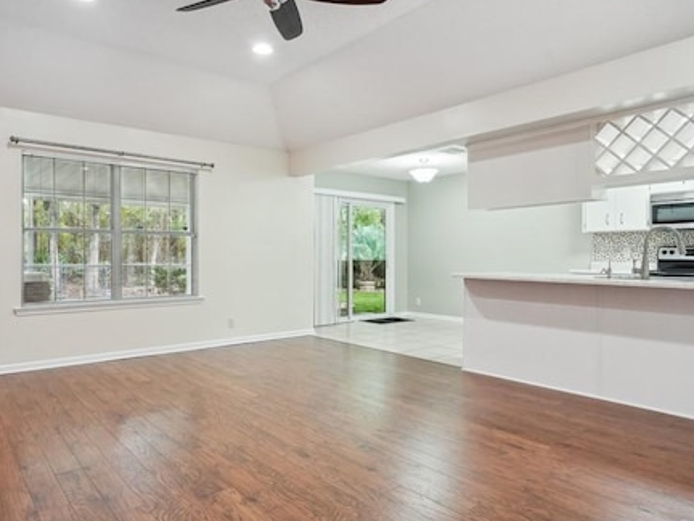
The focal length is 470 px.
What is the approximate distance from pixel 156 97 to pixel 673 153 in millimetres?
4933

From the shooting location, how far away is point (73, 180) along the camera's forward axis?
203 inches

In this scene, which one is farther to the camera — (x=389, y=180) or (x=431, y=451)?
(x=389, y=180)

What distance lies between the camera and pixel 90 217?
17.3 ft

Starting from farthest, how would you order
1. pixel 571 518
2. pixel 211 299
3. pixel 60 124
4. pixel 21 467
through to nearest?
pixel 211 299 > pixel 60 124 > pixel 21 467 > pixel 571 518

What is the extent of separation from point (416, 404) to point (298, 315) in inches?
141

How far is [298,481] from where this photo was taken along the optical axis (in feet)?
7.94

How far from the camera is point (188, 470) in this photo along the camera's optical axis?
252cm

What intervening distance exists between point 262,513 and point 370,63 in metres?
3.97

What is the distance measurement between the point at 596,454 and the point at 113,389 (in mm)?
3748

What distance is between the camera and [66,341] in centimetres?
497

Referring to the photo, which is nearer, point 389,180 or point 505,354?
point 505,354

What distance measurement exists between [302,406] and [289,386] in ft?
1.88

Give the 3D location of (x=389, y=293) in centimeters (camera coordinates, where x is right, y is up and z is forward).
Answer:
(81, -65, 925)

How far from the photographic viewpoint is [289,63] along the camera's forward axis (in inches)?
194

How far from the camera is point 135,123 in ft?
17.7

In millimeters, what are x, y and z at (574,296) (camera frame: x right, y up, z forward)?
(1971, -318, 4193)

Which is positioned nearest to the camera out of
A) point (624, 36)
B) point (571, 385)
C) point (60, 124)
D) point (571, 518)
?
point (571, 518)

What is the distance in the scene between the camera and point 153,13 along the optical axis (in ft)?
12.4

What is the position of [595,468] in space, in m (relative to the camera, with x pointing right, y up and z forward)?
(1.36, -1.15, 2.64)

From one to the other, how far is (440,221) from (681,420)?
585 cm

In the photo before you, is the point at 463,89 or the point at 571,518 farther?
the point at 463,89

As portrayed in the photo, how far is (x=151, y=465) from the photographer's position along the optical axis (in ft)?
8.44
